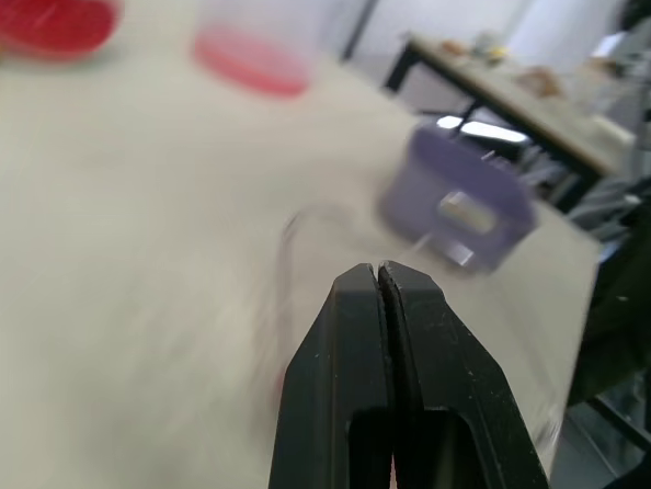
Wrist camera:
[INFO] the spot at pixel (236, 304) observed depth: 265 mm
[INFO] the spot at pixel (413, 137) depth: 467 mm
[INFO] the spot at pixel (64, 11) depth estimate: 396 mm
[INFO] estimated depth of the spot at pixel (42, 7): 385 mm
